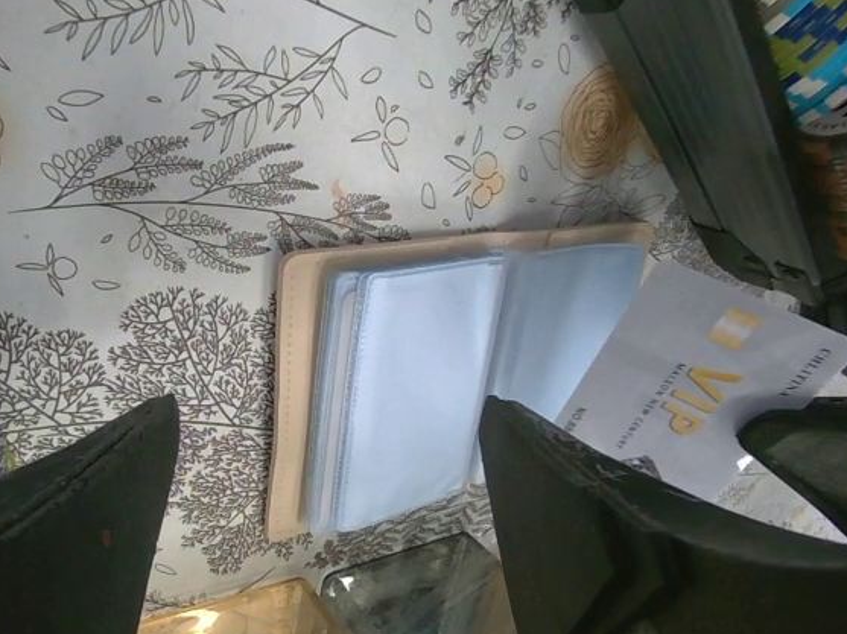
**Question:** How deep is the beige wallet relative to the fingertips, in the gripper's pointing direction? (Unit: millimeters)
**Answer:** Approx. 51 mm.

